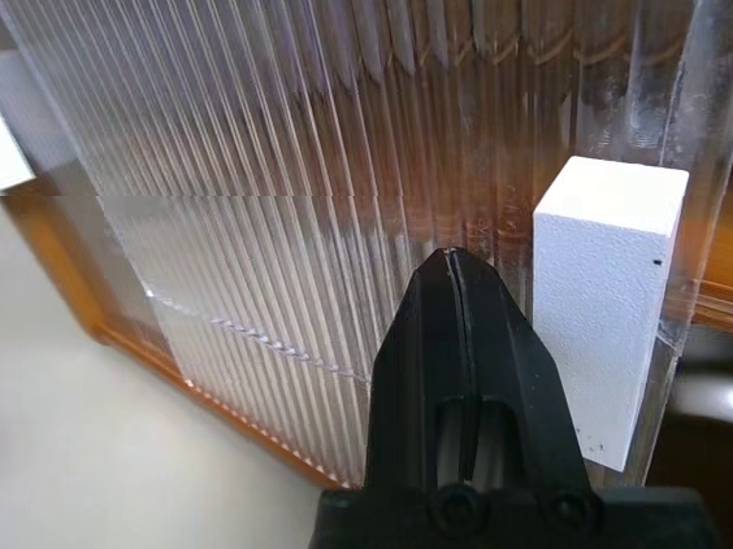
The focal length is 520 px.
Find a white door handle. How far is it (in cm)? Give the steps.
Position in the image: (610, 303)
Endpoints: (533, 297), (658, 322)
Span in pixels = √((658 - 533)² + (322 - 297)²) = 127 px
Physical span ≈ 2.1 cm
Depth = focal length · physical span / span in pixels = 520 · 2.1 / 127 = 8.6 cm
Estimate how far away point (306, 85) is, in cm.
14.6
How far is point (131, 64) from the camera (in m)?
0.192
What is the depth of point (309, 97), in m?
0.147
